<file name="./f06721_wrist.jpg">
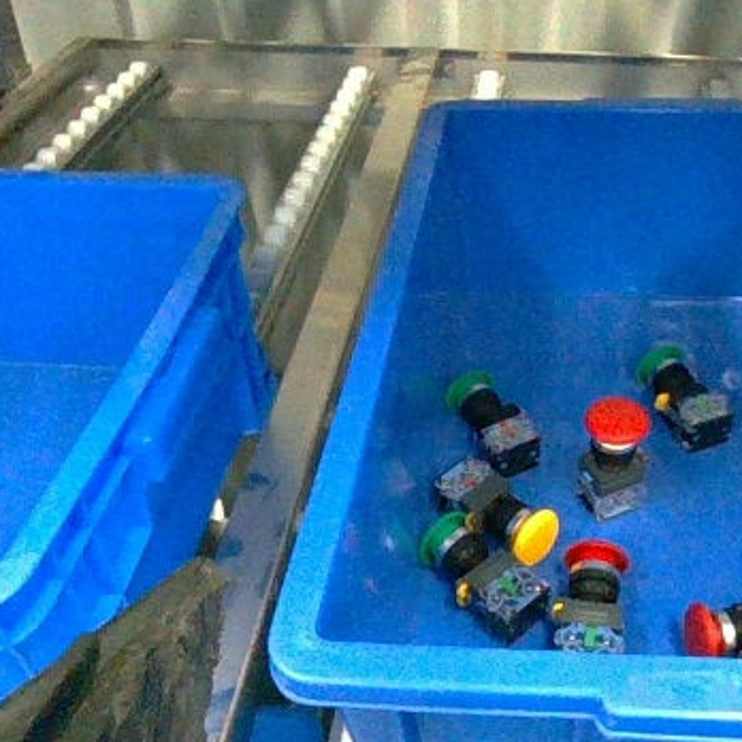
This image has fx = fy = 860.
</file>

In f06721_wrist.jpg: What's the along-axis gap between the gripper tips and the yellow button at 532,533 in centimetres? 32.0cm.
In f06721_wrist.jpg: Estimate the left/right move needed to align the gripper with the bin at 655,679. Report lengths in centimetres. Right 4.8cm.
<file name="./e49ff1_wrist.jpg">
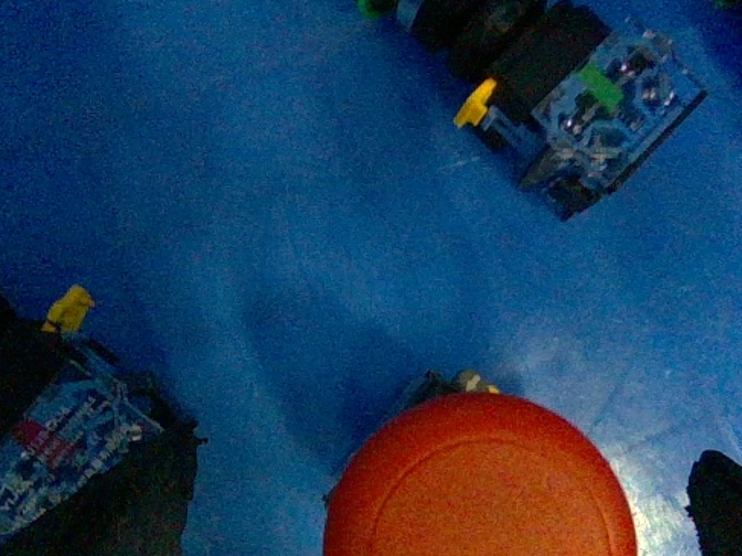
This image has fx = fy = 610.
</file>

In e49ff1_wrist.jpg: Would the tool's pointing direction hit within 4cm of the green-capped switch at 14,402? No.
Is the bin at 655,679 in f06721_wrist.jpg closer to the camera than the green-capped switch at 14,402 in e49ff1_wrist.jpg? No.
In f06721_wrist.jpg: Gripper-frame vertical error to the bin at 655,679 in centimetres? Down 15.0cm.
